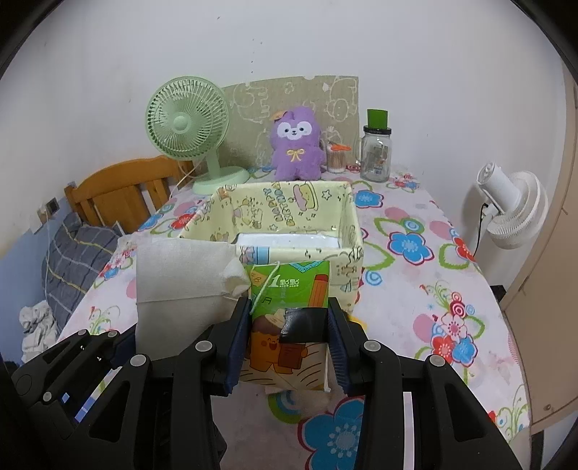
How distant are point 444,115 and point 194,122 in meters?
0.709

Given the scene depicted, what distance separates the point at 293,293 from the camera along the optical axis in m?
0.112

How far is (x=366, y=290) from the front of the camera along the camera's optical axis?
267 millimetres

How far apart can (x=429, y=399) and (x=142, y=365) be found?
0.326ft

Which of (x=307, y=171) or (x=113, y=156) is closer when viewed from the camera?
(x=307, y=171)

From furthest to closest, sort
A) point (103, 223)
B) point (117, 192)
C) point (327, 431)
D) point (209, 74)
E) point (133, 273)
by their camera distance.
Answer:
point (103, 223), point (117, 192), point (209, 74), point (133, 273), point (327, 431)

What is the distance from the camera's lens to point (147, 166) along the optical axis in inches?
26.66

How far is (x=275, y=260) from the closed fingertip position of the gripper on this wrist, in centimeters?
7.1

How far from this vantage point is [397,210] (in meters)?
0.408

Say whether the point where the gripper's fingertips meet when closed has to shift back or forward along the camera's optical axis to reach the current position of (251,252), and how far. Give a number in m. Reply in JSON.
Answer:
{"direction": "forward", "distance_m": 0.067}

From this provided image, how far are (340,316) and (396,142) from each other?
0.665 meters

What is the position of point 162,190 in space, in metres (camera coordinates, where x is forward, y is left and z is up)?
(0.742, 0.483, 0.222)

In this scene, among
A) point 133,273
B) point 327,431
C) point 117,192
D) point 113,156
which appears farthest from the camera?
point 117,192

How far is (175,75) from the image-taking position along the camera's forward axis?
48.9cm

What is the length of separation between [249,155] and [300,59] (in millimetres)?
349

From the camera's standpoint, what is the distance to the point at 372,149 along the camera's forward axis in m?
0.475

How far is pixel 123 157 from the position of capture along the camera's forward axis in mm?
683

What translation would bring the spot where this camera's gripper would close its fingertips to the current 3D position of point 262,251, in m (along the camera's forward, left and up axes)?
(0.066, 0.022, 0.033)

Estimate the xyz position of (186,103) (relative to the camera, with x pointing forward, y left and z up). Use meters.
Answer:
(0.376, 0.219, 0.315)

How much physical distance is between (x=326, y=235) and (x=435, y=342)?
220 mm

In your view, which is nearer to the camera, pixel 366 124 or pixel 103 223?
pixel 366 124

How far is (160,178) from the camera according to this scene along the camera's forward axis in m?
0.709

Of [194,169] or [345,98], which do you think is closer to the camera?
[345,98]

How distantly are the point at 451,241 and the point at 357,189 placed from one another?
25.0 cm

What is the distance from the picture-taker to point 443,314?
217 mm

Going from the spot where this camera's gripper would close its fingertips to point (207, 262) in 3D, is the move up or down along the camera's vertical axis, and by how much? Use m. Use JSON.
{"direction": "up", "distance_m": 0.028}

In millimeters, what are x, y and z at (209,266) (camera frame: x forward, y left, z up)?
(123, 45, -11)
